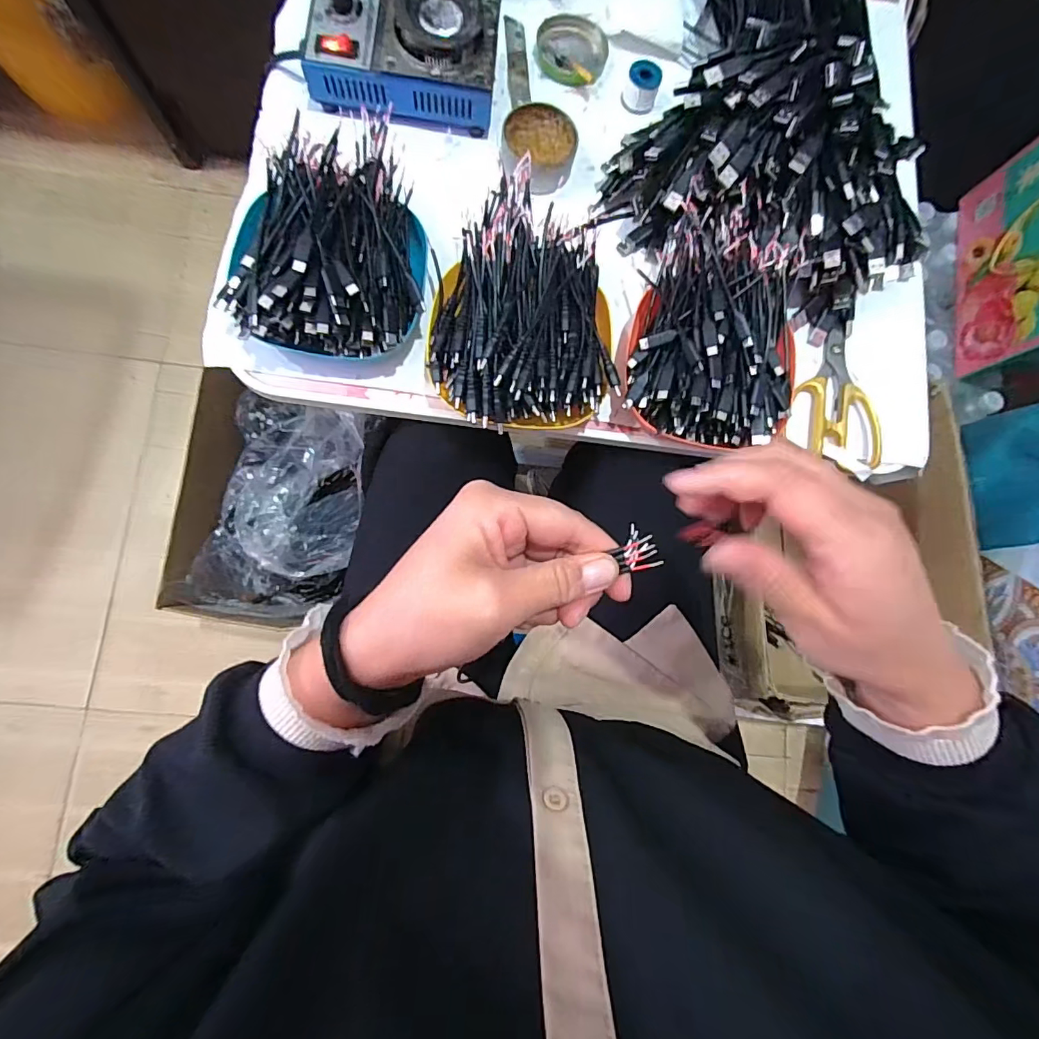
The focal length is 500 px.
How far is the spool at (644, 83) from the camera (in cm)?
45.3
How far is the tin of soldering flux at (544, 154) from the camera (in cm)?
43.1
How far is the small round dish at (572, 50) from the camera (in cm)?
46.1
